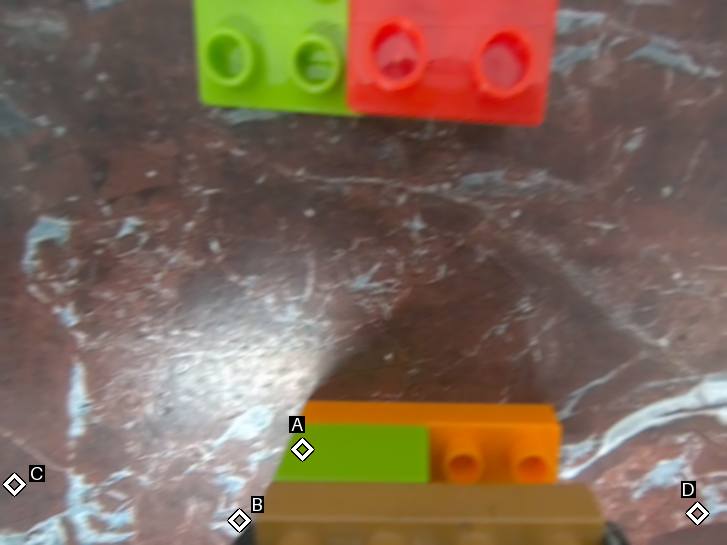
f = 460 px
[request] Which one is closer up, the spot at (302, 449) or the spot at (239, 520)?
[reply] The spot at (302, 449)
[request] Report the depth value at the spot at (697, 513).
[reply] 117 mm
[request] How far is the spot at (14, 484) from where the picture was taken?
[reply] 141 mm
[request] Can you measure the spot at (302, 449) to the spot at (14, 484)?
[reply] 91 mm
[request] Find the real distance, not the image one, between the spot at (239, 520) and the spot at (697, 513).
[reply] 128 mm
